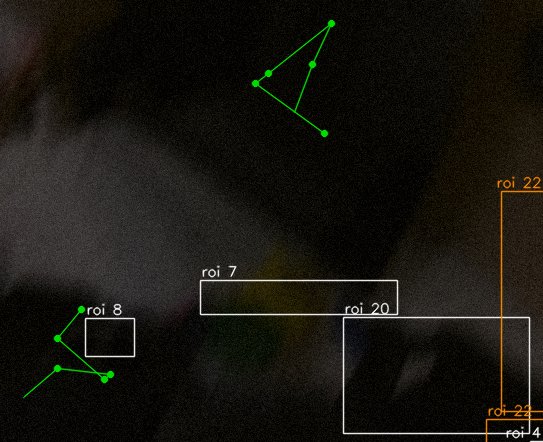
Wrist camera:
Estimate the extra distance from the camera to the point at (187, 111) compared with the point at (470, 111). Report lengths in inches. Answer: ~5.9 in
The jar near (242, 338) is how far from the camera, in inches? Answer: ~8.7 in
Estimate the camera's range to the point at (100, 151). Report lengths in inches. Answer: ~19.5 in
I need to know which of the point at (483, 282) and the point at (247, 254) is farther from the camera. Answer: the point at (247, 254)
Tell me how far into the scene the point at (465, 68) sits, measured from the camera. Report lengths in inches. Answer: ~5.9 in
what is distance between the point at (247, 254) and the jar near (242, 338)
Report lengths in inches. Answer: ~6.0 in
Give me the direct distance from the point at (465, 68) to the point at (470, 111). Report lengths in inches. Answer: ~4.9 in
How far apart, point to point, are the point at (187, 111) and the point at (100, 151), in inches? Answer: ~9.0 in
